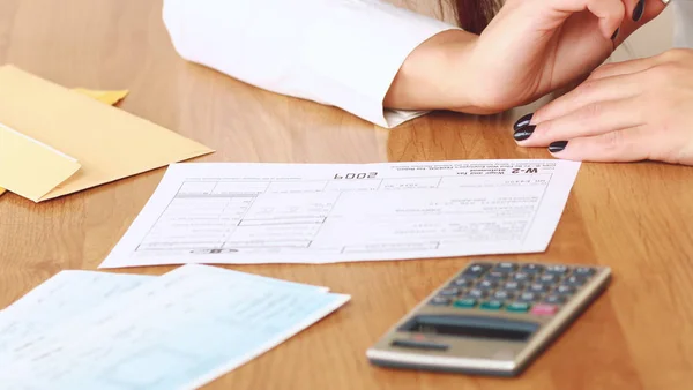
Nearer to camera: the calculator display screen, or the surface at (184, 238)?
=> The calculator display screen.
So how far away from us is the calculator keypad in this picture? Roughly is fine.
=> 75cm.
How much larger is the depth of the white paper form seen at (345, 211) than that of the calculator seen at (491, 319)? Roughly is fine.
=> 15cm.
Is the surface at (444, 140) nearer than 60cm to the camera or not? Yes or no?
=> No.
Checking: how far is the surface at (282, 227) from my camera right now? Roughly is fine.
=> 87cm.
what depth is the surface at (217, 249) at
Roughly is fine.
=> 85cm.
Please estimate how far the calculator seen at (491, 319) lies from the white paper form seen at (345, 211). Roughly is fine.
=> 17cm.
How much is the distance from the calculator keypad seen at (514, 287) to the calculator display screen seen at (471, 327)? Roughly is fine.
=> 4cm.
